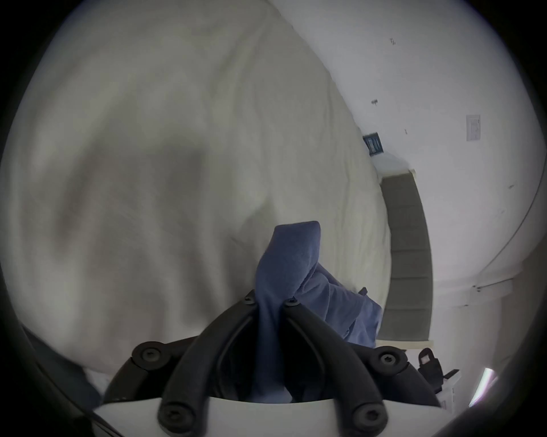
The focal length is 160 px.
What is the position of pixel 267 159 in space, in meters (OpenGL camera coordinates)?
(-0.006, 0.052, -0.136)

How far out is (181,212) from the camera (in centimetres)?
8.1

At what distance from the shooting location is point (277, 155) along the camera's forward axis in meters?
0.147

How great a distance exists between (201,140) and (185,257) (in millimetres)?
72

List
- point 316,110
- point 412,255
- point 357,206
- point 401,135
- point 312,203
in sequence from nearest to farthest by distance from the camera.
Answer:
point 312,203
point 316,110
point 357,206
point 412,255
point 401,135

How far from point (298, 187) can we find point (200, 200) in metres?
0.113

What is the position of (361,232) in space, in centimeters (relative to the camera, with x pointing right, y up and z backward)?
(23.0, -3.4, -38.8)

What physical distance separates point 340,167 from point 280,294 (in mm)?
284

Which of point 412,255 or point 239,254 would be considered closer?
point 239,254

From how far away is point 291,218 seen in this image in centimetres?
15.8

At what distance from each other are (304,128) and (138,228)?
0.698 ft

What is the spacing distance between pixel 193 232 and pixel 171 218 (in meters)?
0.015

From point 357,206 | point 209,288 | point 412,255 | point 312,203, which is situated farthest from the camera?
point 412,255

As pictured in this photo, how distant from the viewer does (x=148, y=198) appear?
67 mm

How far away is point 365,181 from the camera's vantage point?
50.4 centimetres

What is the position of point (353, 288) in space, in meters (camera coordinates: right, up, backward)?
(0.183, -0.160, -0.323)

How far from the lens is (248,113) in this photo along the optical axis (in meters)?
0.119

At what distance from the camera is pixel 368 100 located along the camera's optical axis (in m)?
0.701

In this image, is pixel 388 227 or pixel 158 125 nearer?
pixel 158 125

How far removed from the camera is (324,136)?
0.822ft

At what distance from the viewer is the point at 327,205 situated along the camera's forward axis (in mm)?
230

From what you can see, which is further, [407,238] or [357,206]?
[407,238]

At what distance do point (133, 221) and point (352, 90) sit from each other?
3.701 ft
